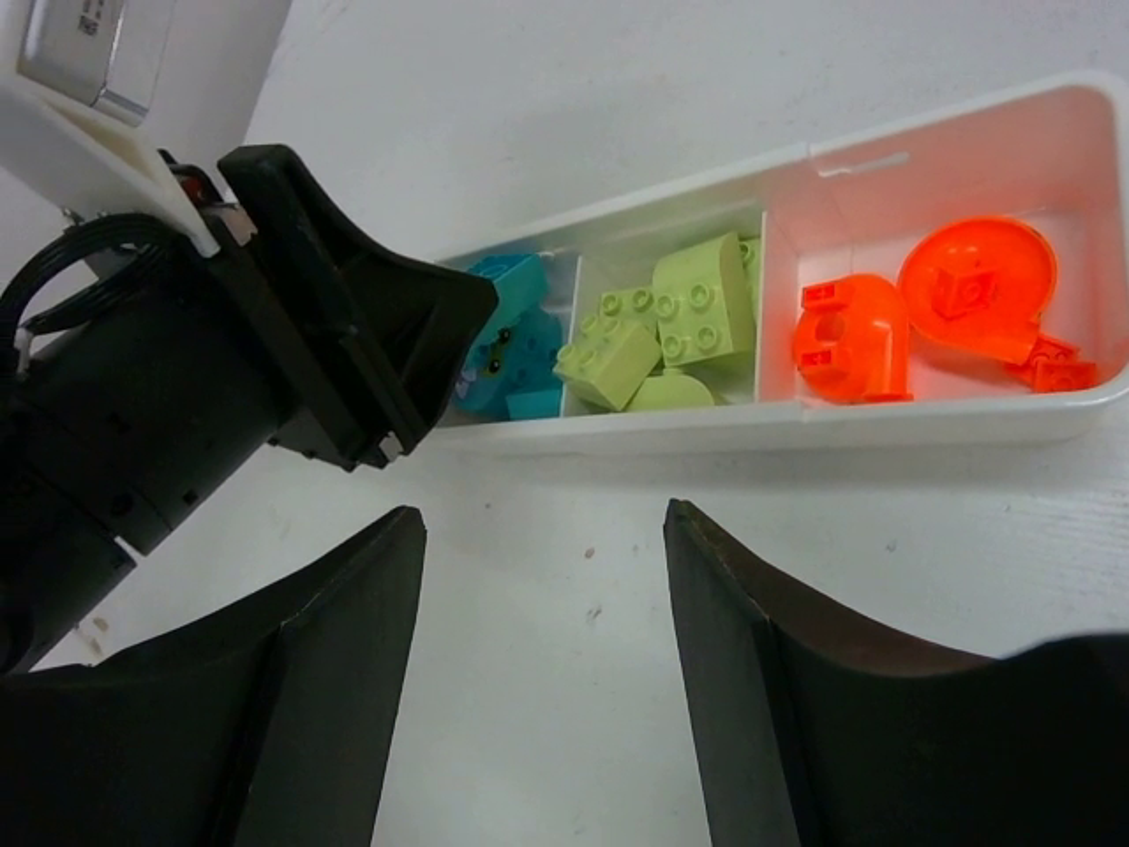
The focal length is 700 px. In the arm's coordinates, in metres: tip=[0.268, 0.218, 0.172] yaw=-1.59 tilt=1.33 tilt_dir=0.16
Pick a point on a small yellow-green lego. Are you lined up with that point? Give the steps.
Small yellow-green lego: pixel (621, 304)
Spot straight below the gripper: (793, 602)
Offset right in the image ≈ -0.049 m
Offset up in the image ≈ 0.132 m
Image right, in the arm's axes = (cos(yaw), sin(yaw)) = (cos(-1.59), sin(-1.59)) = (-0.019, -1.000)
Image up, in the arm's axes = (-sin(yaw), cos(yaw)) = (1.000, -0.019)
Move = offset right × image right + offset up × image up = -0.049 × (-0.019, -1.000) + 0.132 × (1.000, -0.019) = (0.133, 0.046) m
New position = tip + move = (0.268, 0.218) + (0.133, 0.046) = (0.401, 0.264) m
Distance to move = √(0.133² + 0.046²) = 0.141 m
Lined up (within 0.02 m)? 0.141 ≥ 0.02, so no
